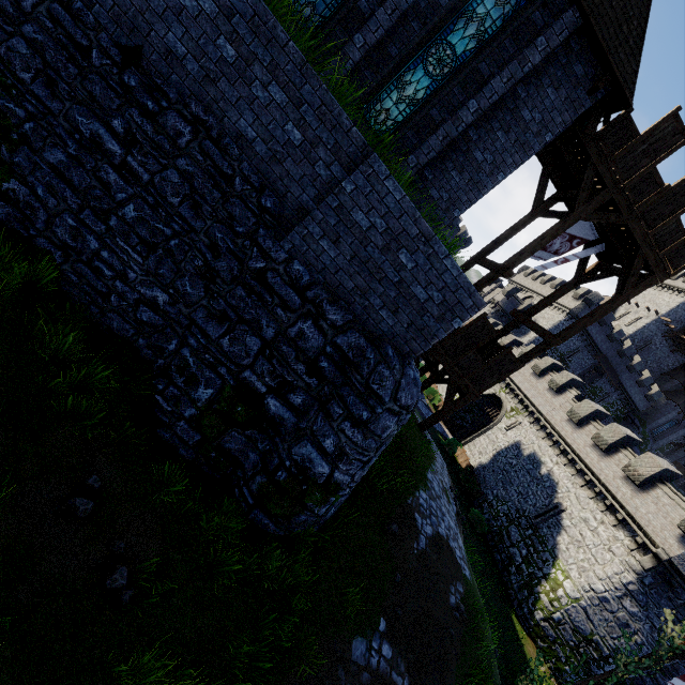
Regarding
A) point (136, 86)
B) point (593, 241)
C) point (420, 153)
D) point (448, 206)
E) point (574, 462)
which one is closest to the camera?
point (136, 86)

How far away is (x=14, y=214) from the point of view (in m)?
5.75

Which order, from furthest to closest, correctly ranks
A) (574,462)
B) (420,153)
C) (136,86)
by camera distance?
(574,462), (420,153), (136,86)

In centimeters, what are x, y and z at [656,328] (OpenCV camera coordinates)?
(4724, -217, 5150)

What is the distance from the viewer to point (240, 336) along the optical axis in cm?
654

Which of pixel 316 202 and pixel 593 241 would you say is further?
pixel 593 241

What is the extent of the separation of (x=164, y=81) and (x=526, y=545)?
28409mm

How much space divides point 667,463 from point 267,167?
88.0 ft

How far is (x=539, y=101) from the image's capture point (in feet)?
30.1

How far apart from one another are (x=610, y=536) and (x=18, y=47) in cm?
2934

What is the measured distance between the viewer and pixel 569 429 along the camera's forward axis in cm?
2575

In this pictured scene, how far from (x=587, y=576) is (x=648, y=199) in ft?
64.2

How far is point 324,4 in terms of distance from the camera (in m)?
8.61

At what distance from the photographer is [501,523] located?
24.5 m

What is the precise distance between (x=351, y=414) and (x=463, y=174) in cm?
776

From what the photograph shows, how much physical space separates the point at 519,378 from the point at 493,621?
21.9 meters

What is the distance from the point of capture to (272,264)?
630 cm

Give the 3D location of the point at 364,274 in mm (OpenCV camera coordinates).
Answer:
(411, -1274, 6422)

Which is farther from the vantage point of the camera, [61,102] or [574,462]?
[574,462]

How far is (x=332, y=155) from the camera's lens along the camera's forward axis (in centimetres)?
579

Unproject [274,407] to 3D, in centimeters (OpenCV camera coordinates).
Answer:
(-136, 130, 686)

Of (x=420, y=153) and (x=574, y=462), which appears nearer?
(x=420, y=153)

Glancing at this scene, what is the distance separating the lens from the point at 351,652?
6.80 meters
